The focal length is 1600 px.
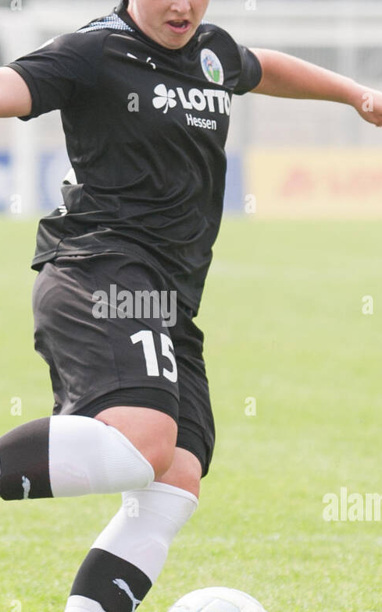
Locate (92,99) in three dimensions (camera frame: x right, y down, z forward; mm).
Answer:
(-256, -537, 4155)

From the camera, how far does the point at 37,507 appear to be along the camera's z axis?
277 inches

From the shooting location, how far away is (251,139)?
122 ft

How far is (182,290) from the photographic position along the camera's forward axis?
14.1ft

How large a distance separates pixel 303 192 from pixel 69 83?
27.5 meters

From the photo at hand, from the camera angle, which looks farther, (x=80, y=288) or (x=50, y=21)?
(x=50, y=21)

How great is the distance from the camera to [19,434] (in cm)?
398

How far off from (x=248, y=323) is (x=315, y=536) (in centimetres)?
784

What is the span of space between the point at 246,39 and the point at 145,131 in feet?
101

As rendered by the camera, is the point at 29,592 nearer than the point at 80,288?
No

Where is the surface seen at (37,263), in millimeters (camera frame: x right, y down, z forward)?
(-417, -114, 4324)

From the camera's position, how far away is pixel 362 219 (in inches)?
1182

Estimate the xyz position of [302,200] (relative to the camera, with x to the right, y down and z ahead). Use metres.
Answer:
(2.18, -2.06, 31.45)

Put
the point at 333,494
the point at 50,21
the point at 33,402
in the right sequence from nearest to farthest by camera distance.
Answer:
the point at 333,494 < the point at 33,402 < the point at 50,21

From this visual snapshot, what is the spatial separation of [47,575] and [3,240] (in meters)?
19.2

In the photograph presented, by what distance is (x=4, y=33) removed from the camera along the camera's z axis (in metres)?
34.0

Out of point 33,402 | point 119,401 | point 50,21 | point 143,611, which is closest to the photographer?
point 119,401

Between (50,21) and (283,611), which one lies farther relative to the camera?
(50,21)

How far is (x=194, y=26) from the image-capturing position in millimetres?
4236

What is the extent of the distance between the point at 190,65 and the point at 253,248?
18739 mm

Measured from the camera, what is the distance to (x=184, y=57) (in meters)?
4.36

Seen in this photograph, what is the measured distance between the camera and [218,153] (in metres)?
4.39

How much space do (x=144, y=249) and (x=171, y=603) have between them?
60.7 inches
